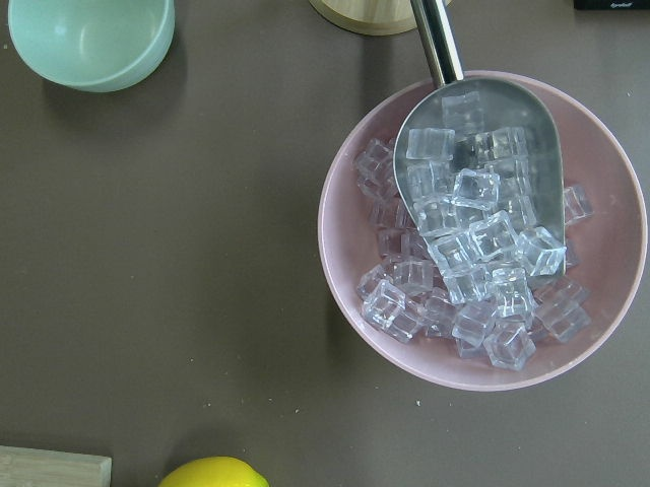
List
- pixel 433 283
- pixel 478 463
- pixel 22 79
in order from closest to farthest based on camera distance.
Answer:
pixel 433 283
pixel 478 463
pixel 22 79

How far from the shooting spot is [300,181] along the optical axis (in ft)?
1.327

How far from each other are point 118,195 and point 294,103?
17.5cm

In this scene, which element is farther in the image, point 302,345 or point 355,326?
point 302,345

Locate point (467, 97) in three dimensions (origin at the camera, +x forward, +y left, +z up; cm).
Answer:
(29.4, -8.9, 9.0)

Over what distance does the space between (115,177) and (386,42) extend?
267 millimetres

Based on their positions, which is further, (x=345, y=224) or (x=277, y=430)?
(x=277, y=430)

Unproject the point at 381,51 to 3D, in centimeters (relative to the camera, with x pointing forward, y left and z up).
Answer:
(41.0, -4.8, 16.7)

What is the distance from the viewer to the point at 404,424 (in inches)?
14.93

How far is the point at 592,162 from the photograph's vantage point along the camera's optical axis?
0.312 m

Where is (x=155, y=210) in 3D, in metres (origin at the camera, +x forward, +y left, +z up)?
(0.412, 0.150, 0.028)

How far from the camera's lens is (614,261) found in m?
0.304

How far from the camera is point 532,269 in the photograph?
29.6cm

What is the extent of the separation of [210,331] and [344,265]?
5.61 inches

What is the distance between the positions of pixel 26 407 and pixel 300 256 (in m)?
0.271

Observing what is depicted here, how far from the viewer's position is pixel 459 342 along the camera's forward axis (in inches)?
12.80

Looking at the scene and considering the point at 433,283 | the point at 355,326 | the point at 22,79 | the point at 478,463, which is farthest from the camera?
the point at 22,79

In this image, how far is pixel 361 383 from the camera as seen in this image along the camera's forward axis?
0.385 meters

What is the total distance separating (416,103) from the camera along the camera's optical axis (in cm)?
31.5

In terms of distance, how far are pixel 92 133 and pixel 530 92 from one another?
1.190 ft

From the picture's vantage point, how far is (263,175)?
1.337 ft

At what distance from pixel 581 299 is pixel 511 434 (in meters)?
0.130
